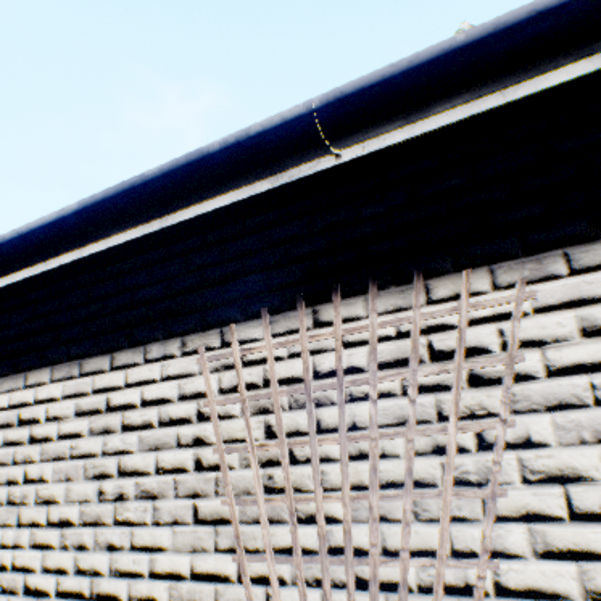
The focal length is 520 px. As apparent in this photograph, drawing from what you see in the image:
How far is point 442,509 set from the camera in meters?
1.75

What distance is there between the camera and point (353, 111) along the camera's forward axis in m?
2.09

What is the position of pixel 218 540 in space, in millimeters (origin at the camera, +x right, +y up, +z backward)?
(-360, -1055, -2158)

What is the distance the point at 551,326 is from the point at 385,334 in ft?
2.00

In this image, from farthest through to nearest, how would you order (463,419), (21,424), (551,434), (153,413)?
(21,424)
(153,413)
(463,419)
(551,434)

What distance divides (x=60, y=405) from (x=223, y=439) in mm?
1225

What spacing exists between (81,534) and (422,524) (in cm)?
179

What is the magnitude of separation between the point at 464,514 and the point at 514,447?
0.29 m

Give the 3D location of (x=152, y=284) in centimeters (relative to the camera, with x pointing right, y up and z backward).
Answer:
(-84, 8, -291)

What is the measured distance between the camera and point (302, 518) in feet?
6.61

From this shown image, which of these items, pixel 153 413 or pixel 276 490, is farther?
pixel 153 413

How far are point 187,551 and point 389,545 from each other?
95 cm

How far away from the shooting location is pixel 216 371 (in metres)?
2.48

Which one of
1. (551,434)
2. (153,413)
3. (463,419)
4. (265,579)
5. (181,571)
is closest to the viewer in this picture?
(551,434)

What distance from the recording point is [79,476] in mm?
2689

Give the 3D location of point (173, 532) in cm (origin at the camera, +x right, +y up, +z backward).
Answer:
(-59, -108, -228)

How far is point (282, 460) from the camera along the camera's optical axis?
211 centimetres

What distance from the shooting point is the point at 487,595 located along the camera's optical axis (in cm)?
162

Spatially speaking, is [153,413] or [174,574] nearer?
[174,574]

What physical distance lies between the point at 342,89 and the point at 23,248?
2.02m

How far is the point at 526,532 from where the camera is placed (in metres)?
1.64

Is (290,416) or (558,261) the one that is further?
(290,416)

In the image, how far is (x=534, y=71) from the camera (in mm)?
1904
